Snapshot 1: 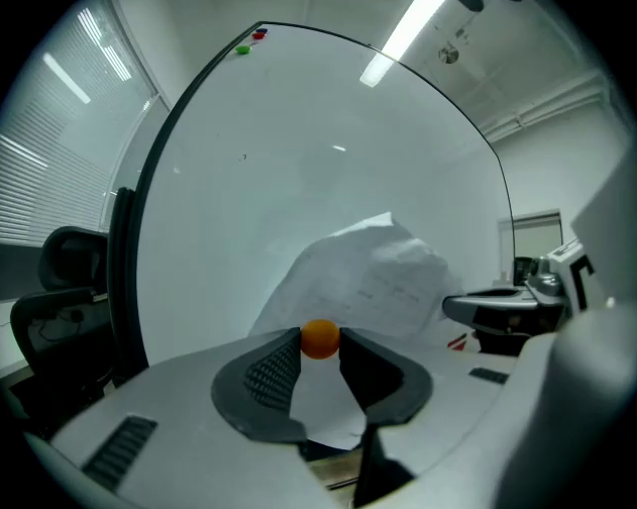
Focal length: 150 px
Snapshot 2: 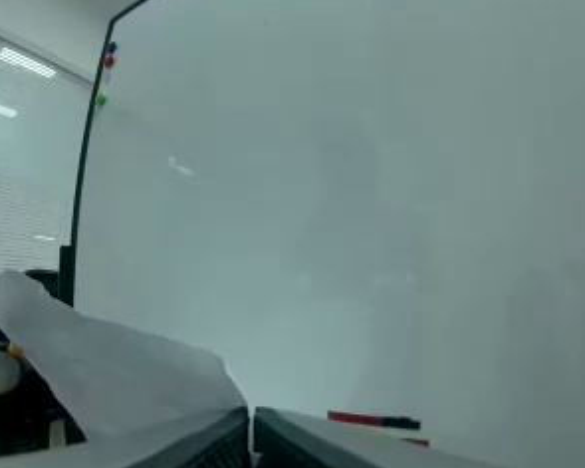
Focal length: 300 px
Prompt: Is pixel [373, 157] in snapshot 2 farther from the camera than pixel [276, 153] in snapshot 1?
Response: yep

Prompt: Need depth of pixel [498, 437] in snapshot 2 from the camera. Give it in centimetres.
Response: roughly 22 centimeters

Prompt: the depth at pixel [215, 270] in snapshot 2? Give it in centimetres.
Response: roughly 36 centimeters

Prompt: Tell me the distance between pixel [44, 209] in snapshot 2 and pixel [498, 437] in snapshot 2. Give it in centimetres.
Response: roughly 195 centimeters

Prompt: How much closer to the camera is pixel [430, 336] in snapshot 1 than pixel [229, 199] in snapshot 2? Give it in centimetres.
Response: 17 centimeters

